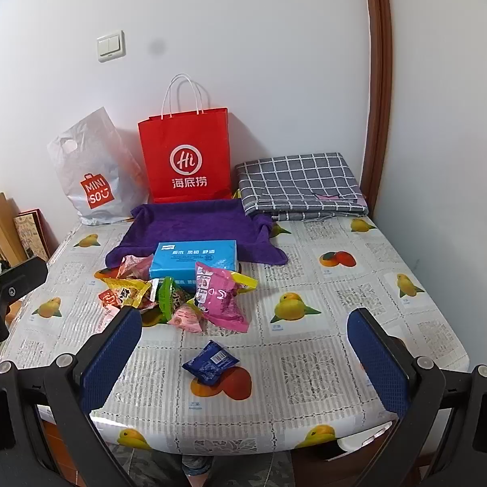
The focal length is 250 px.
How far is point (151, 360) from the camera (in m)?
0.325
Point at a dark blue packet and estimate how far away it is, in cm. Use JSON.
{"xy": [214, 359], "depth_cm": 31.8}
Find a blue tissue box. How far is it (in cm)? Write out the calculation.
Location: (174, 259)
Edge pixels: (150, 267), (237, 263)
Size in the image = √((237 − 150)² + (267 − 263)²) = 87 px
Actual size ≈ 15.7 cm
Distance = focal length × actual size ÷ size in the image = 250 × 15.7 ÷ 87 = 45.1 cm
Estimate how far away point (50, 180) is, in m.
0.697
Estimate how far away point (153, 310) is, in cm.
41.0
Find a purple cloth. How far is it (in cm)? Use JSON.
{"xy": [200, 219], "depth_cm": 64.9}
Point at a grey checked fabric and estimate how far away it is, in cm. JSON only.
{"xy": [314, 185], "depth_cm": 69.2}
